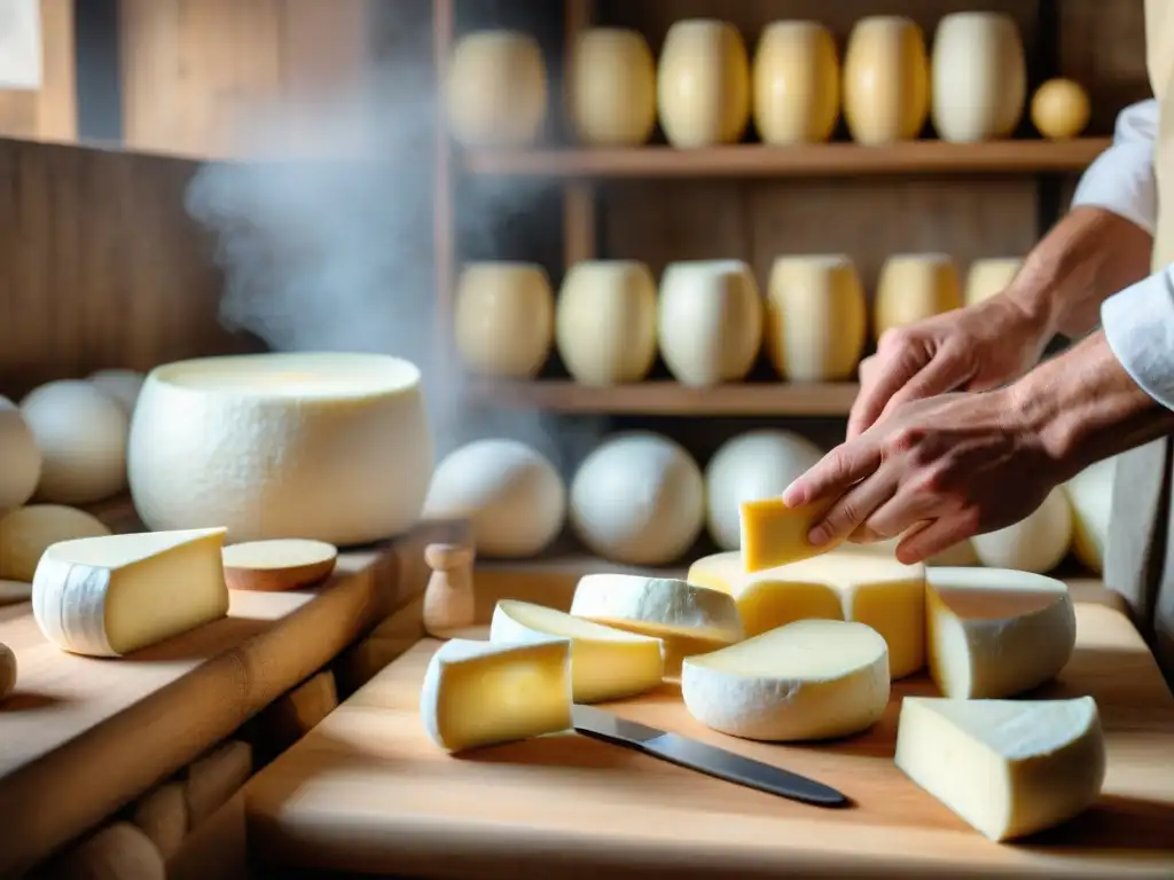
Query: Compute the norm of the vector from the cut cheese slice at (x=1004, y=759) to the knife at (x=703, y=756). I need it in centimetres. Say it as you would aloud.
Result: twenty-one centimetres
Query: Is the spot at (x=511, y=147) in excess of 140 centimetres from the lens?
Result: yes
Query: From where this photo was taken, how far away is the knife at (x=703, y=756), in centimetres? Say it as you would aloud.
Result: one hundred thirty-three centimetres
